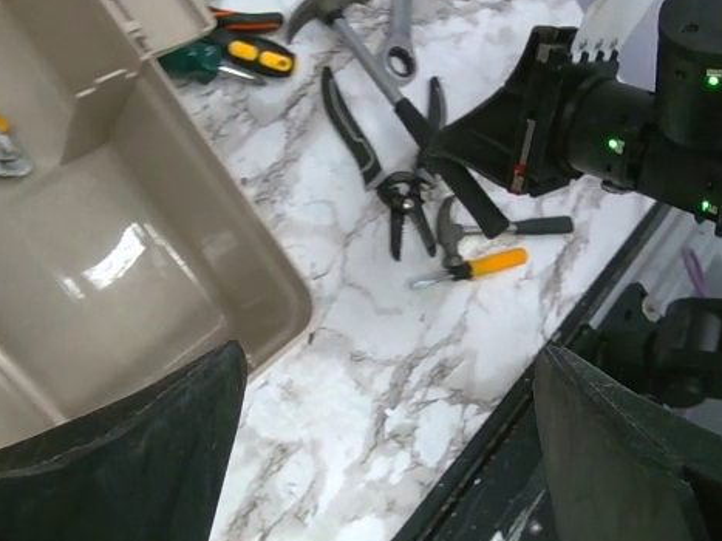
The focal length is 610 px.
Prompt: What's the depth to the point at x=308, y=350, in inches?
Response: 17.8 inches

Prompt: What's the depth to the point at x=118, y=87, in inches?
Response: 12.8 inches

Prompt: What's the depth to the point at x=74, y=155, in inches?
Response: 15.4 inches

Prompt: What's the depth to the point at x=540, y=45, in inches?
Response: 13.1 inches

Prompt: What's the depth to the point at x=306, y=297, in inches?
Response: 13.3 inches

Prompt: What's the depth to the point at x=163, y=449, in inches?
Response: 4.1 inches

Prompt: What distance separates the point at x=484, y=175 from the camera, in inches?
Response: 16.0 inches

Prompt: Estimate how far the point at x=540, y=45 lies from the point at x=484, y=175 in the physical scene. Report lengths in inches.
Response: 3.8 inches

